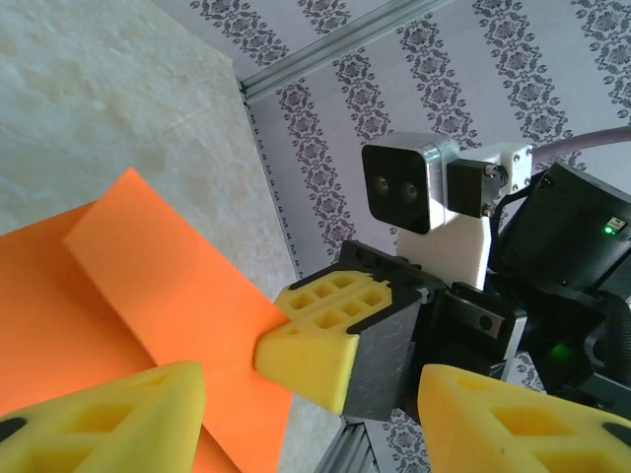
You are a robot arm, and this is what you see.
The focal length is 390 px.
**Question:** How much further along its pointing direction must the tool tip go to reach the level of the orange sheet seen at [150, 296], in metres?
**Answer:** Something like 0.024m.

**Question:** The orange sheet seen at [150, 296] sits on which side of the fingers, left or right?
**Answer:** Pretty sure it's left.

